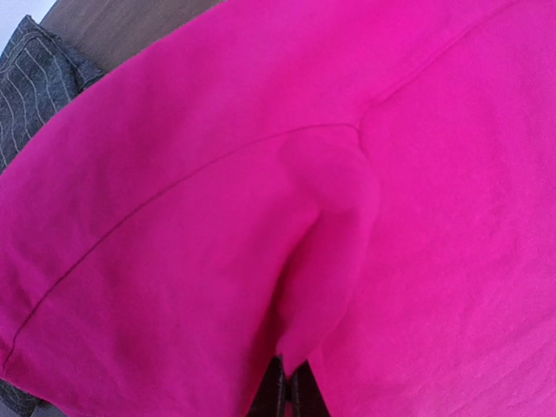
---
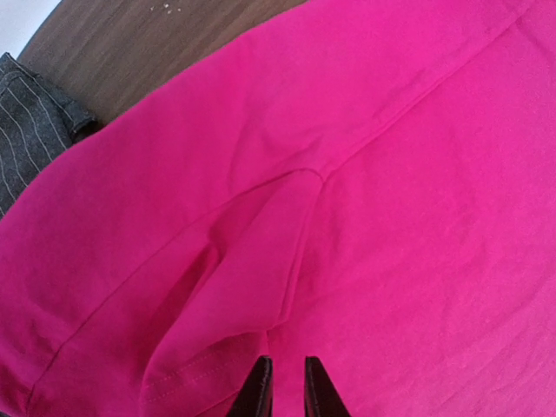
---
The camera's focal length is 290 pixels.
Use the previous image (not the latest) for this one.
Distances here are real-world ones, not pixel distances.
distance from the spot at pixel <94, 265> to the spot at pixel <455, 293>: 150 mm
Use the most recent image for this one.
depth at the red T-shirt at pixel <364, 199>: 133 mm
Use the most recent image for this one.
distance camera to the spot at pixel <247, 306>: 120 mm
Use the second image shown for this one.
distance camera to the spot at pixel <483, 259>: 128 mm
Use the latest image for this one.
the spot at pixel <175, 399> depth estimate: 114 mm
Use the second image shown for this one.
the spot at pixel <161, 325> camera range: 121 mm
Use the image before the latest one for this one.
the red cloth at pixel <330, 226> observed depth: 111 mm
